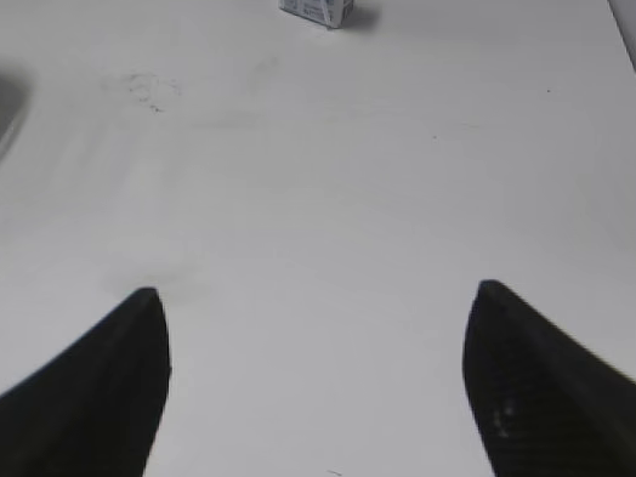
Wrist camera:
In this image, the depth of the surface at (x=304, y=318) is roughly 0.36 meters.
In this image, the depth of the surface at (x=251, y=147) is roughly 0.44 meters.
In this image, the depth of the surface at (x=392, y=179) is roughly 0.43 meters.
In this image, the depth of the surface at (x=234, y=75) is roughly 0.49 meters.
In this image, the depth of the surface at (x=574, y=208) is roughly 0.42 meters.
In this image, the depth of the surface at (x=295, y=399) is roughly 0.33 meters.
